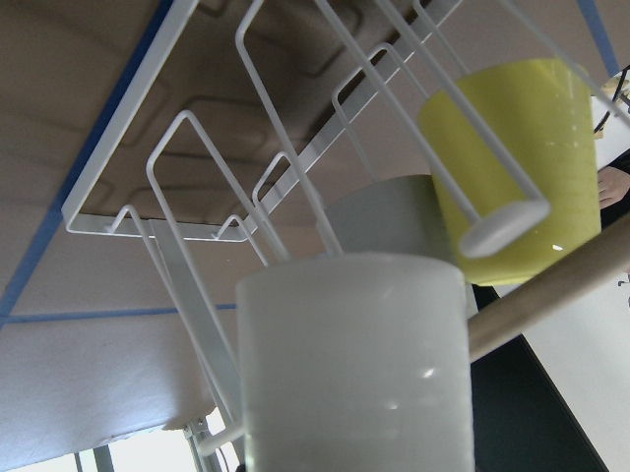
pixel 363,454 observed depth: 4 inches.
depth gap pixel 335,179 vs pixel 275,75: 5 inches.
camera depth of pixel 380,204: 9 inches.
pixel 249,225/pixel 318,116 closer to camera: Pixel 318,116.
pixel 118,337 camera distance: 17 inches.
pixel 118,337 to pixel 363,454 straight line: 15 inches.
